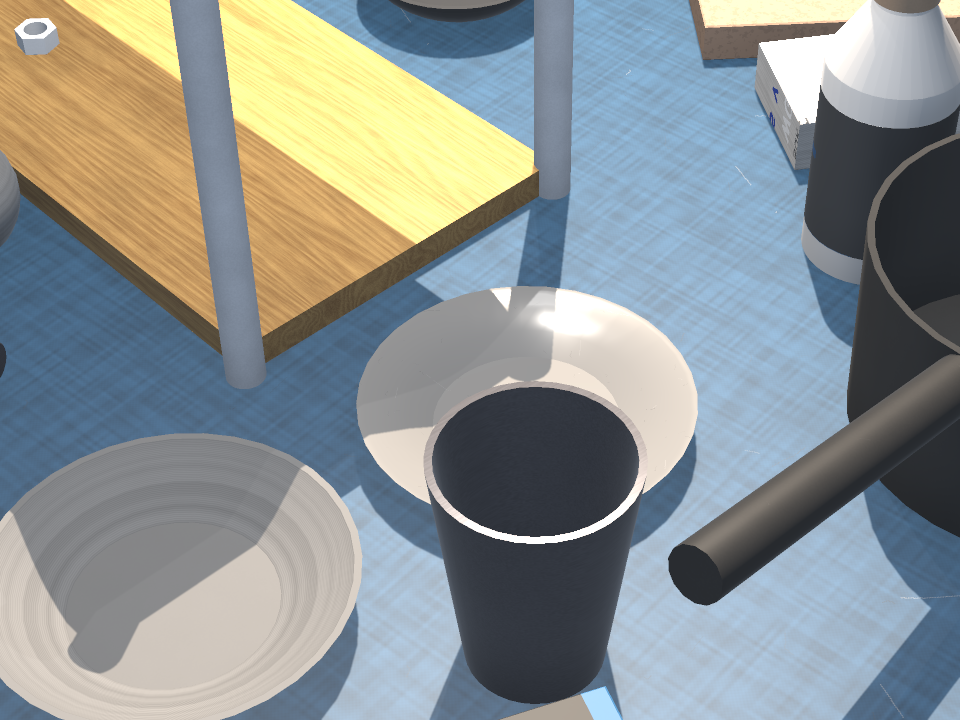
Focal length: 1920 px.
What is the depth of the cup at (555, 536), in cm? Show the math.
Real size ≈ 7.0 cm
Opposite edges: (444, 561), (636, 519)
Size in pixels = √((636 - 444)² + (561 - 519)²) = 197 px
Depth = focal length · real size / size in pixels = 1920 · 7.0 / 197 = 68.2 cm
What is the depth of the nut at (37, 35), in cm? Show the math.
Real size ≈ 2.1 cm
Opposite edges: (17, 40), (56, 32)
Size in pixels = √((56 - 17)² + (40 - 32)²) = 40 px
Depth = focal length · real size / size in pixels = 1920 · 2.1 / 40 = 100.8 cm
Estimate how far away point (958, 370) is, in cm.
71.1
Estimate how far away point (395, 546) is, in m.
0.78
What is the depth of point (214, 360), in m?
0.86
